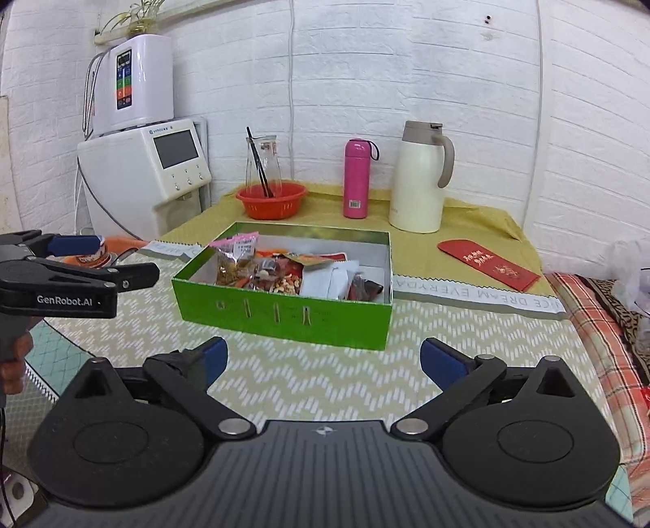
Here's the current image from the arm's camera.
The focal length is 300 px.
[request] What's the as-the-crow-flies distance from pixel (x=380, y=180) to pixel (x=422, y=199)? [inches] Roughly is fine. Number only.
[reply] 7
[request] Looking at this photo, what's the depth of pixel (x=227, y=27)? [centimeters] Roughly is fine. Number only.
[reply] 67
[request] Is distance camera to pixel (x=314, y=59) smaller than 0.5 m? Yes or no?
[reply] no
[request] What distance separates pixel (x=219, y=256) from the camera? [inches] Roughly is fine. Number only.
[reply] 17
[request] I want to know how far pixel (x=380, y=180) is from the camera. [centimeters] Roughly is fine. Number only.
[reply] 78
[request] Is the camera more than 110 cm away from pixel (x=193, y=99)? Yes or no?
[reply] no
